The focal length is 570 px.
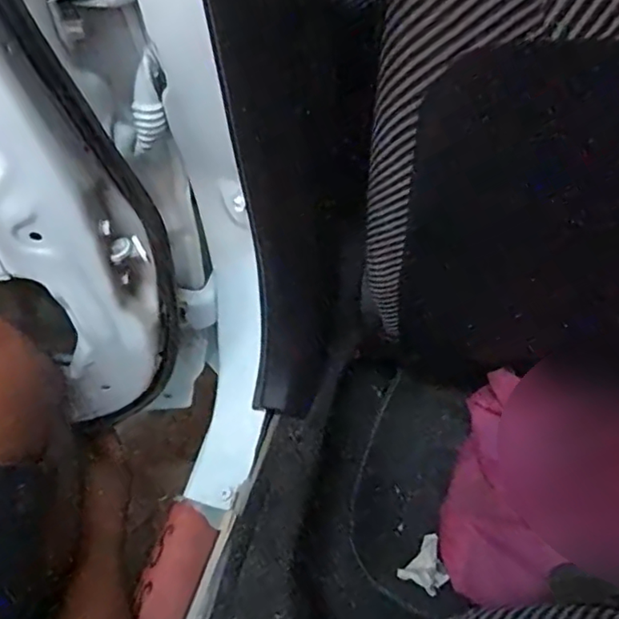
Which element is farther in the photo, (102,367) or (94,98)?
(102,367)

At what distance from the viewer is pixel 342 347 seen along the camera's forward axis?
0.583 meters

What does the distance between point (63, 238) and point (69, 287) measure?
0.048m

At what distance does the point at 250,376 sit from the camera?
58.2 cm

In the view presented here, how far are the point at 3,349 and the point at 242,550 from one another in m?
0.254

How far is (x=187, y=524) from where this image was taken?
0.518 metres

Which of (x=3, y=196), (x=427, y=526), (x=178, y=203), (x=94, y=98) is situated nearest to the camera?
(x=3, y=196)

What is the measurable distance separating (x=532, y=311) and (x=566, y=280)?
0.052 metres

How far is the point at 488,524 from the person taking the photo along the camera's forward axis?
0.584 m

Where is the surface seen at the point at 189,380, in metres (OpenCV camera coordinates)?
(-0.135, 0.080, 0.635)

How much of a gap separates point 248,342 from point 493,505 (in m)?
0.310

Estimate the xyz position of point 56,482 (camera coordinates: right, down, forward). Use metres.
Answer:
(-0.224, 0.153, 0.502)

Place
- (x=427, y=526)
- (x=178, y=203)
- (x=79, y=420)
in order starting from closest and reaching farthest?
1. (x=178, y=203)
2. (x=79, y=420)
3. (x=427, y=526)

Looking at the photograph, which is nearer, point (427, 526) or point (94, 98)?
point (94, 98)

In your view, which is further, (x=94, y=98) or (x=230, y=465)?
(x=230, y=465)

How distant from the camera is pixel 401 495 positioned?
0.663 meters

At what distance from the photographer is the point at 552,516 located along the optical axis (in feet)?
1.799

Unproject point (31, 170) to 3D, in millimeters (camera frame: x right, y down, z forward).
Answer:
(-175, -87, 357)

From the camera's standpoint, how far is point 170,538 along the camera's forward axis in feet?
1.695

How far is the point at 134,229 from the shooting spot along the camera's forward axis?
0.423 m

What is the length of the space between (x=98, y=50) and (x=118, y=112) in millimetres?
44

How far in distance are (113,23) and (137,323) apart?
222mm

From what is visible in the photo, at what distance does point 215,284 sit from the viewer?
22.39 inches
